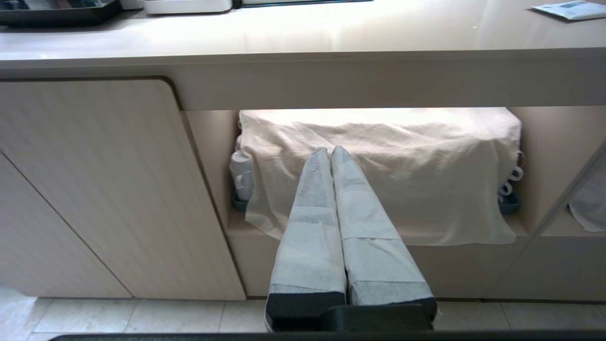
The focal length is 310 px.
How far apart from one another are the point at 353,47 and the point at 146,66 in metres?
0.345

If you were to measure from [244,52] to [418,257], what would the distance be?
73.0 centimetres

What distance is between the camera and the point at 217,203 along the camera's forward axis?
764 millimetres

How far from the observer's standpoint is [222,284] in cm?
101.0

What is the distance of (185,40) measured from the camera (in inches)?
21.48

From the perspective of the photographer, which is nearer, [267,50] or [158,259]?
[267,50]

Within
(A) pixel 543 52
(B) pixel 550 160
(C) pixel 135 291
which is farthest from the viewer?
(C) pixel 135 291

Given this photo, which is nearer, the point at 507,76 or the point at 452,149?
the point at 507,76

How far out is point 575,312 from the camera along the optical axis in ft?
3.474

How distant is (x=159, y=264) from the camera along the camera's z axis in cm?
93.2

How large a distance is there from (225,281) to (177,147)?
55.5 centimetres

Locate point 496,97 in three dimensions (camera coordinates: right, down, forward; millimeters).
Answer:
(333, -134, 532)

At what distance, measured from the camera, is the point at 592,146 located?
62.7cm

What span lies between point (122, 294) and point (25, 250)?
0.326 meters

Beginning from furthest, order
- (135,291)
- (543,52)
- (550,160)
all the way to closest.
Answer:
(135,291) → (550,160) → (543,52)

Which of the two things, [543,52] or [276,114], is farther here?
[276,114]

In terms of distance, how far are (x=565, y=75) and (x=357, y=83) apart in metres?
0.337

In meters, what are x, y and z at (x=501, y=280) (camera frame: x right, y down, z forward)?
(0.626, 0.339, 0.974)

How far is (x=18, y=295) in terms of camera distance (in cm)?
115.5

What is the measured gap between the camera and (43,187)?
0.711m

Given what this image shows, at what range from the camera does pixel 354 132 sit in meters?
0.828

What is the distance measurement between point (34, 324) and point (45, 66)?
41.59 inches

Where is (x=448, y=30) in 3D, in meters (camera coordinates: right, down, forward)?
(0.253, -0.255, 0.541)
